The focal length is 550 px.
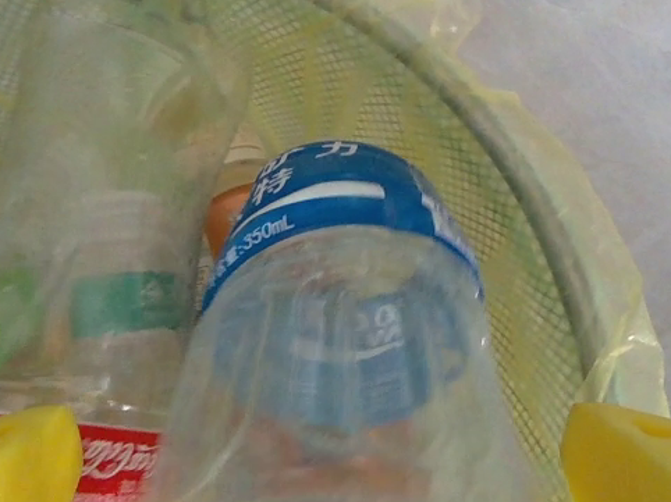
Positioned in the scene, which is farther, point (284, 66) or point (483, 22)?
point (483, 22)

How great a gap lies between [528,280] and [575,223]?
2.1 cm

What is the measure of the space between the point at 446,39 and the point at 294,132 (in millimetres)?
78

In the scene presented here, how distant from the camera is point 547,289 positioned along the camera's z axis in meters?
0.143

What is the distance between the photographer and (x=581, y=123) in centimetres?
47.4

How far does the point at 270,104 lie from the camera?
0.199m

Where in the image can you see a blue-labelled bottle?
(338, 309)

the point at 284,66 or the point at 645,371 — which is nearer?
the point at 645,371

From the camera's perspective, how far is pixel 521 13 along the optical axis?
48.8 centimetres

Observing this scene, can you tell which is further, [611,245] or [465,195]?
[465,195]

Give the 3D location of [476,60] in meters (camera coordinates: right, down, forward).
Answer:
(0.122, -0.166, 0.470)

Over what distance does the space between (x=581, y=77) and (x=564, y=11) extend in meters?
0.066

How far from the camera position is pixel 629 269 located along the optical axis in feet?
0.433

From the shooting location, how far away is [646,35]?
0.505 meters

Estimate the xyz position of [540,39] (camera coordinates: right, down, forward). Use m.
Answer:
(0.184, -0.190, 0.485)

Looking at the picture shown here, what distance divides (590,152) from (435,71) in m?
0.378

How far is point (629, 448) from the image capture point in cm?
7.8

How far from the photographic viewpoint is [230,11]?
0.527ft
